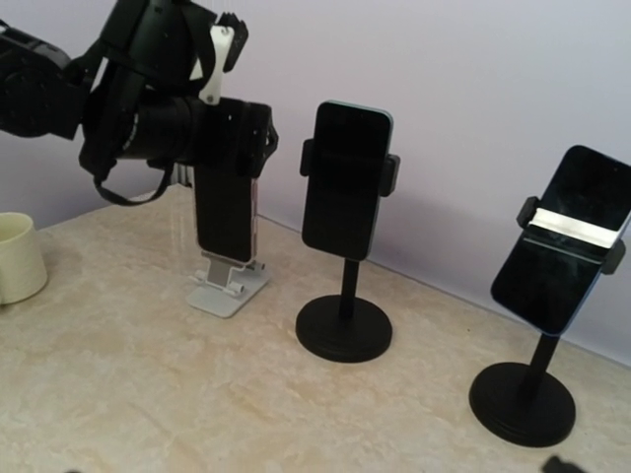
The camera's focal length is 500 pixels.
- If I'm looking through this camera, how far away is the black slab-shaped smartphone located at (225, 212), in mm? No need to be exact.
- roughly 535 millimetres
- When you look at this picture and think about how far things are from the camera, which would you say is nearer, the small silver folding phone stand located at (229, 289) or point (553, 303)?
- point (553, 303)
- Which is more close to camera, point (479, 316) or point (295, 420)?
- point (295, 420)
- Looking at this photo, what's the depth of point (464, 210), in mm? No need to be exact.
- roughly 653 millimetres
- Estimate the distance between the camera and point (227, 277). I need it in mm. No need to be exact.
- roughly 598 millimetres
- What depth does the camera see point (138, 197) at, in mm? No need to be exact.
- roughly 897 millimetres
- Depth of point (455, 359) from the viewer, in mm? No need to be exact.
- roughly 552 millimetres
